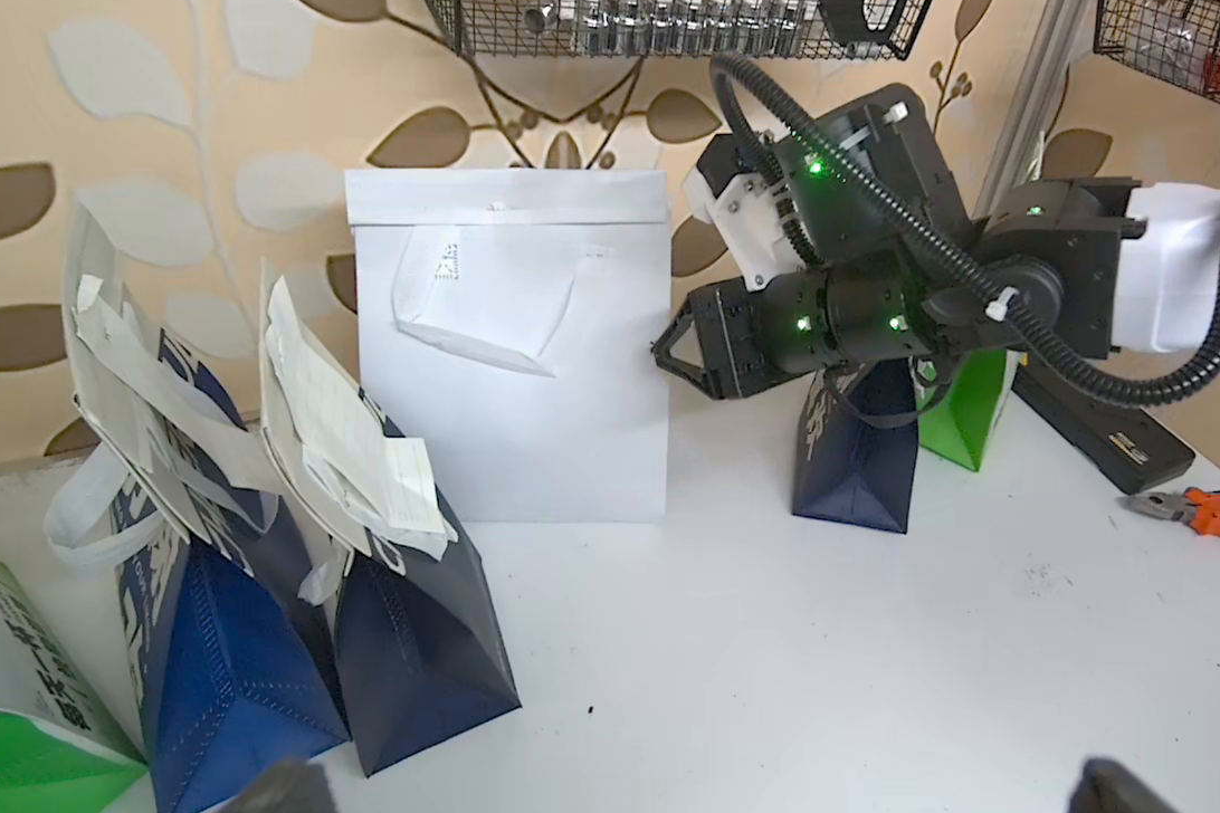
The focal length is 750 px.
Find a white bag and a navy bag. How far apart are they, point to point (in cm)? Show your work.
White bag: at (513, 267), depth ≈ 55.3 cm
Navy bag: at (855, 467), depth ≈ 61.2 cm
Offset across the image ≈ 30.2 cm
Depth offset = 61.2 - 55.3 = 5.9 cm
Distance = √(offset across the image² + depth offset²) = √(30.2² + 5.9²) = 30.8 cm
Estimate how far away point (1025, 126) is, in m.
0.934
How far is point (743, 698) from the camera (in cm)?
51.3
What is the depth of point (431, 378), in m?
0.557
